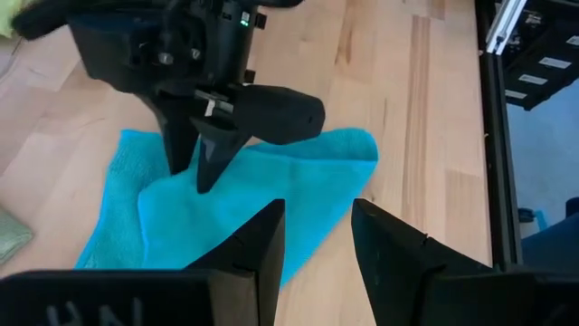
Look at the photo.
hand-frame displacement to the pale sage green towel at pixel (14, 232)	9.5 inches to the left / 3.1 inches down / 4.4 inches forward
